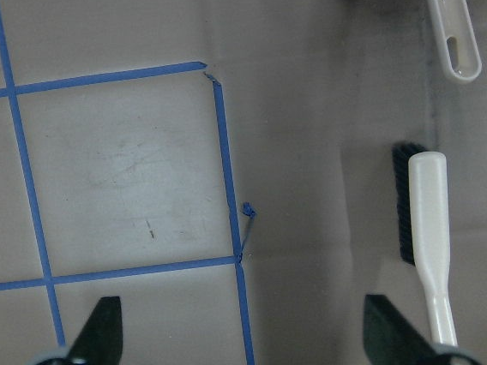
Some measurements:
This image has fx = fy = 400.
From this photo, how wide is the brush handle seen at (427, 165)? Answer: About 3.7 cm.
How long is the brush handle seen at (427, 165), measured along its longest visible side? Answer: About 21.5 cm.
